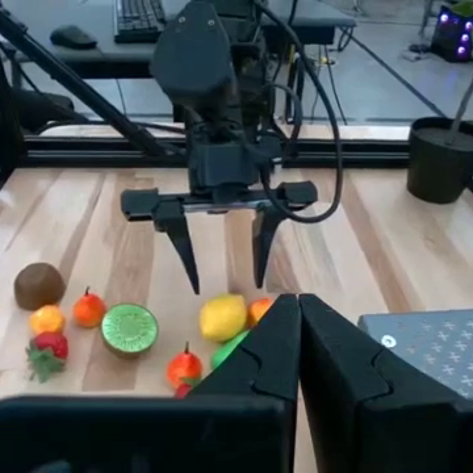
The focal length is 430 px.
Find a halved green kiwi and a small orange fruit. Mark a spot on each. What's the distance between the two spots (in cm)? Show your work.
Halved green kiwi: at (130, 323), depth ≈ 39.2 cm
Small orange fruit: at (45, 319), depth ≈ 39.8 cm
Offset across the image ≈ 8.2 cm
Depth offset = 39.8 - 39.2 = 0.6 cm
Total distance = √(offset across the image² + depth offset²) = √(8.2² + 0.6²) = 8.2 cm
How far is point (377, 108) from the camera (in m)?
3.46
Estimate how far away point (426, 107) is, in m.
3.57
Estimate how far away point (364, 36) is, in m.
5.28
